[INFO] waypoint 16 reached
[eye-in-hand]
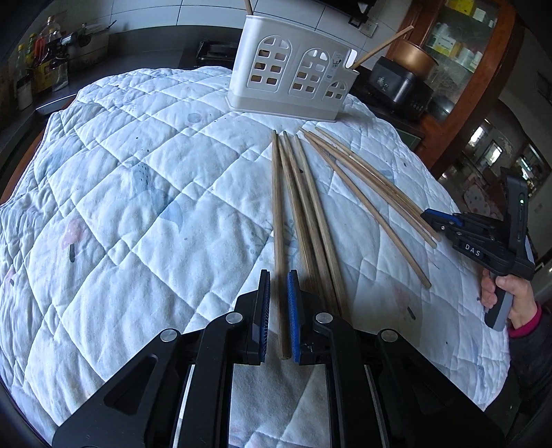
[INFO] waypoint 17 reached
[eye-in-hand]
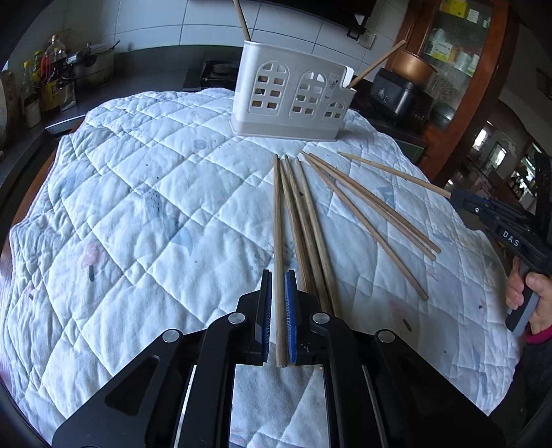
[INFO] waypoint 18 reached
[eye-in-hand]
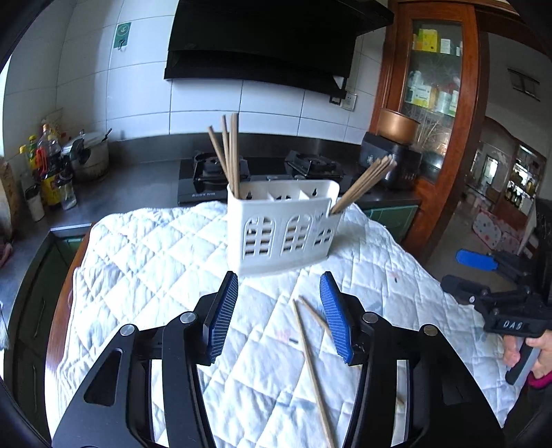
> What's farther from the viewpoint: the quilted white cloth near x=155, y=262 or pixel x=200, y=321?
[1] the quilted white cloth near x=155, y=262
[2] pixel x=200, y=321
1
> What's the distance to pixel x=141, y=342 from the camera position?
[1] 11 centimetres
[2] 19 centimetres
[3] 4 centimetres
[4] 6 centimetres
4
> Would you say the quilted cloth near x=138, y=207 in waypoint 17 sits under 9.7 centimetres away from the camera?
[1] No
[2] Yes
1
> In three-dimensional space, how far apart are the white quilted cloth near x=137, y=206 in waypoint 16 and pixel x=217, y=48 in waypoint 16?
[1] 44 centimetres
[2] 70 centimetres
2
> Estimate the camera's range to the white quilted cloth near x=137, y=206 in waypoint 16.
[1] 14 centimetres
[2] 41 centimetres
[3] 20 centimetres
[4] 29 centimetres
1
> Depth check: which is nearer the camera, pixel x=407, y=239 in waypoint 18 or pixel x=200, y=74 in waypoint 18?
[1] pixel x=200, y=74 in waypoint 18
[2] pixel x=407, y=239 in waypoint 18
1
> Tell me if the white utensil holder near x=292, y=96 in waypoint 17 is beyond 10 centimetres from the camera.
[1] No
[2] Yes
2
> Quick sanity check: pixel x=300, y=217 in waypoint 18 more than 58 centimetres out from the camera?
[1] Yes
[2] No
2
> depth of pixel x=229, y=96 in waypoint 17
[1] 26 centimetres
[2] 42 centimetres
2
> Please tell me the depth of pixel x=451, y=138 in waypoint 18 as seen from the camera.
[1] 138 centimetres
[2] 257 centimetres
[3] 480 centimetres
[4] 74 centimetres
4
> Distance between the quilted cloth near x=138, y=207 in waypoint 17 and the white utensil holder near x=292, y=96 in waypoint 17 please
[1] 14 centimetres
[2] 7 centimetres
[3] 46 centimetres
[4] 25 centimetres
4
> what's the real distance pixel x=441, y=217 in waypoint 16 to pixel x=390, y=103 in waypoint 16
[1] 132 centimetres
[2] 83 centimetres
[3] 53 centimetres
2
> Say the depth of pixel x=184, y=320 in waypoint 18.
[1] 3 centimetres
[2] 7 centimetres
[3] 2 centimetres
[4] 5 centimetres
2
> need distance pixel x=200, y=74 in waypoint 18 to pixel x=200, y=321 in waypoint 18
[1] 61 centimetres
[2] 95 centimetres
2
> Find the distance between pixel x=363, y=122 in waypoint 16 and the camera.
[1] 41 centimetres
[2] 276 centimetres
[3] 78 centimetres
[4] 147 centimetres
1
